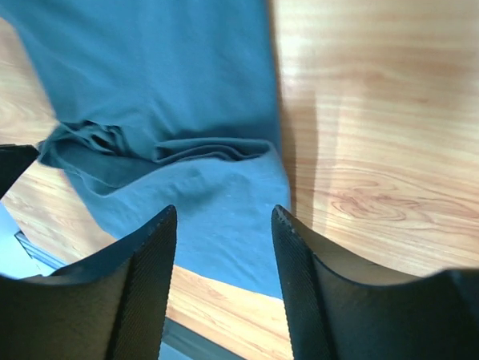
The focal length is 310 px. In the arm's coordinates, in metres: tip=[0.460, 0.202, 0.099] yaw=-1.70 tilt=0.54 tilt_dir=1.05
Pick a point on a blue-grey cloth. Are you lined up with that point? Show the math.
Blue-grey cloth: pixel (154, 67)
Going straight down, the gripper lands at: (271, 148)
Gap right in the picture ~ -0.095 m
Gap up in the picture ~ 0.030 m
Picture right, in the arm's axes = (cos(yaw), sin(yaw)) = (cos(-1.70), sin(-1.70)) = (-0.129, -0.992)
Picture up, in the arm's axes = (-sin(yaw), cos(yaw)) = (0.992, -0.129)
Move = gap right * picture right + gap up * picture up = -0.095 * (-0.129, -0.992) + 0.030 * (0.992, -0.129) = (0.042, 0.090) m
Goal = tip + move = (0.460, 0.202) + (0.042, 0.090) = (0.502, 0.292) m
Length of the move = sqrt(0.042**2 + 0.090**2) = 0.099 m
Lined up (within 0.02 m)? 0.099 >= 0.02, so no
